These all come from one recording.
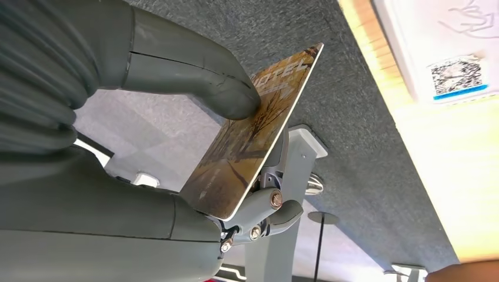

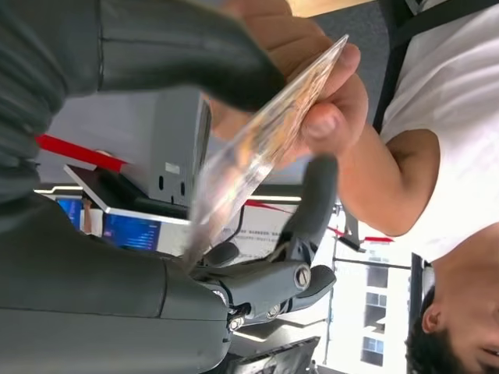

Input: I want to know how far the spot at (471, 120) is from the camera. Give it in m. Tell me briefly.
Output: Roughly 0.50 m.
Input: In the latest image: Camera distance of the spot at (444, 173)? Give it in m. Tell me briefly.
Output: Estimated at 0.49 m.
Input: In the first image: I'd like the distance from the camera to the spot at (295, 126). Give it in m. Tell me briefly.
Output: Close to 1.41 m.
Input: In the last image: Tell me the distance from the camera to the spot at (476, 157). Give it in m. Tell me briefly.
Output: It's about 0.49 m away.
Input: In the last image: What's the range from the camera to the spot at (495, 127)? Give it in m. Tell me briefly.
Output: The depth is 0.49 m.
